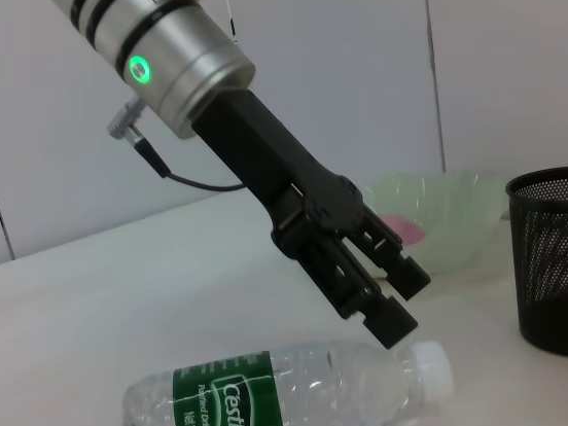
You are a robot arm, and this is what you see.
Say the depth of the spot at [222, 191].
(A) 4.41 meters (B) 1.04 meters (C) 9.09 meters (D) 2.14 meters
(B) 1.04 meters

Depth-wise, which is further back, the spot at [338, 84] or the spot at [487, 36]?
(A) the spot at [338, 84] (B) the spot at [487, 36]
(A) the spot at [338, 84]

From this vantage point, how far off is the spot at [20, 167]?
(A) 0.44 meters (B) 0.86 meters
(B) 0.86 meters

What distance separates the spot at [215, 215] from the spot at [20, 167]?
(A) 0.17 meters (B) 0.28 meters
(B) 0.28 meters

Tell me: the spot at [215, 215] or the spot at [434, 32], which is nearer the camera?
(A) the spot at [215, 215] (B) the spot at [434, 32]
(B) the spot at [434, 32]

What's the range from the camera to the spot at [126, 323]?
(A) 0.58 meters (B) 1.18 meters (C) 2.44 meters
(A) 0.58 meters

